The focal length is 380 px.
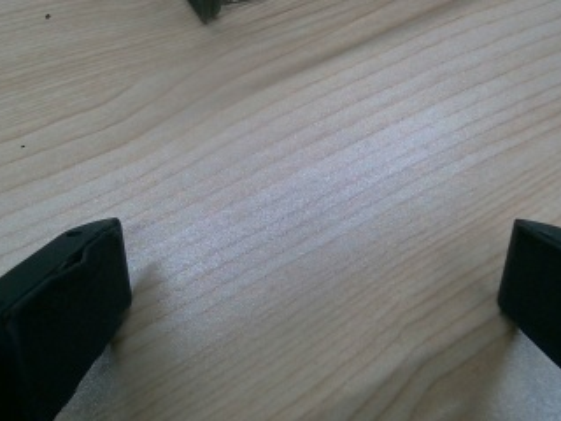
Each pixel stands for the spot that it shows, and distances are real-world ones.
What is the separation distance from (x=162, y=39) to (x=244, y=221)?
79 millimetres

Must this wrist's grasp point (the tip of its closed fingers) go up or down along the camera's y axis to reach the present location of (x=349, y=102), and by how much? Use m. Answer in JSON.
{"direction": "up", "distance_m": 0.043}

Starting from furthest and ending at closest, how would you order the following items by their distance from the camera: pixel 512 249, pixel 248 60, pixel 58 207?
pixel 248 60 → pixel 58 207 → pixel 512 249

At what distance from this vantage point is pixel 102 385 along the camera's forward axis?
0.09 meters

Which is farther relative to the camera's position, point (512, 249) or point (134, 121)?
point (134, 121)

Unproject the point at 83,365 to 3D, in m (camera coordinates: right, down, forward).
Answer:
(-0.036, 0.028, 0.069)

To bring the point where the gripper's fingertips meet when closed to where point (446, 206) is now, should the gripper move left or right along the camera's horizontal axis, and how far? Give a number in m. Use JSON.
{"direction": "right", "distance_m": 0.039}

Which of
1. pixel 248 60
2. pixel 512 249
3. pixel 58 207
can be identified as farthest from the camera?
pixel 248 60

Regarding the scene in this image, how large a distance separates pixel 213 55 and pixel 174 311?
8.8cm

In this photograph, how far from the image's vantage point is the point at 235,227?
105 mm

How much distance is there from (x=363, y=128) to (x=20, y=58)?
4.79 inches

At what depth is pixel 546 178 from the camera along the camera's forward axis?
0.371 feet

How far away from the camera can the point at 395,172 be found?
11.3cm

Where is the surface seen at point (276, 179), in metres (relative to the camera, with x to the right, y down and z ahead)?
(-0.001, -0.009, 0.112)

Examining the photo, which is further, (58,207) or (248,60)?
(248,60)

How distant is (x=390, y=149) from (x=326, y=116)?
0.02 m

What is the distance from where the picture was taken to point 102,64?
0.13 metres

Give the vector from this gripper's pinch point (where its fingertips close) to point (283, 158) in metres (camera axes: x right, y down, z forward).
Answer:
(-0.007, -0.023, 0.001)

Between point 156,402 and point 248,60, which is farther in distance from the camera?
point 248,60

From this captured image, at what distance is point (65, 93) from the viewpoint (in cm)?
12.5

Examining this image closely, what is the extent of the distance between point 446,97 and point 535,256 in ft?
0.23

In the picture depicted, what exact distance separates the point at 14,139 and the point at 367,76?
115mm

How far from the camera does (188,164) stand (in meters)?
0.11

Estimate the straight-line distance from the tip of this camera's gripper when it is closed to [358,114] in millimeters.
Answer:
43

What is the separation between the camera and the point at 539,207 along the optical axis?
0.11 meters

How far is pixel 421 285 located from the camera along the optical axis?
99 millimetres

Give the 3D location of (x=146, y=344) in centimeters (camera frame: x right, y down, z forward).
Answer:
(-3.3, 3.3, 9.1)
